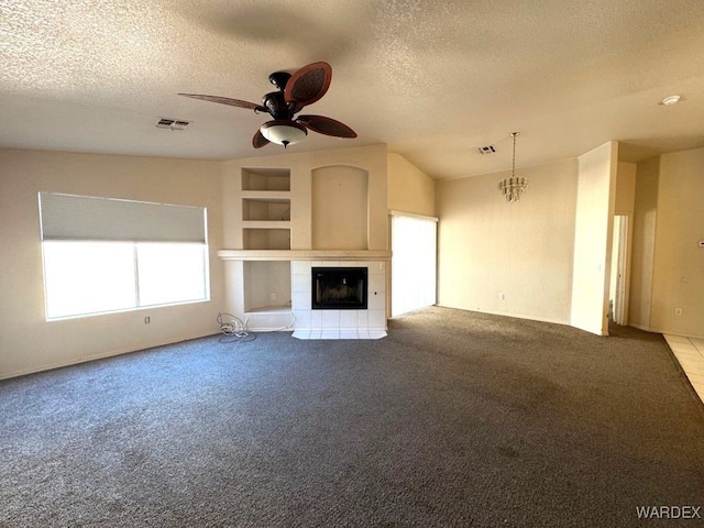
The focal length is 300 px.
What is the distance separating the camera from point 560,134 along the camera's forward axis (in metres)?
4.27

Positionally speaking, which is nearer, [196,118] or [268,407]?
[268,407]

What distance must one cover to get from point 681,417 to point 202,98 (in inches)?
177

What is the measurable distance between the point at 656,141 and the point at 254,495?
6445 mm

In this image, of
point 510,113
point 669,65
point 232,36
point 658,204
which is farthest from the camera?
point 658,204

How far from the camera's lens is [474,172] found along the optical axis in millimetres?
6355

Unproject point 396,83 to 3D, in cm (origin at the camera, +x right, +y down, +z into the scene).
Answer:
(40, -164, 274)

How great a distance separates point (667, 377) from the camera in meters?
3.28

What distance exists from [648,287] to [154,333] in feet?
26.0

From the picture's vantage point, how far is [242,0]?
172 centimetres

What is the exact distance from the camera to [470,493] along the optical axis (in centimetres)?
175

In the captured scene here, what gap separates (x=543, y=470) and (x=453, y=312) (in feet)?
15.2

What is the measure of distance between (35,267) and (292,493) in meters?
4.16

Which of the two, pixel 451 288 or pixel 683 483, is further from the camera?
pixel 451 288

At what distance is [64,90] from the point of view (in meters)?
2.49

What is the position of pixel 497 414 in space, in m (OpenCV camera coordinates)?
(1.23, 1.27, 2.56)

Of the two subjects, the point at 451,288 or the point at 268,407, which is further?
the point at 451,288

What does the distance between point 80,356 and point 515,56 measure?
18.6 ft

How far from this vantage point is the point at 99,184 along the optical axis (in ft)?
13.1

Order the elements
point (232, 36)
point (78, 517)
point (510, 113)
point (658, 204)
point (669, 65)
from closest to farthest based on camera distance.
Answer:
point (78, 517) → point (232, 36) → point (669, 65) → point (510, 113) → point (658, 204)

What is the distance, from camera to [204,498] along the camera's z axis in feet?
5.64

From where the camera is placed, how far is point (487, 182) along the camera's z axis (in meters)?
6.41

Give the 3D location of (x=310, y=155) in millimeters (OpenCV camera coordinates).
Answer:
(-669, -1757, 4918)
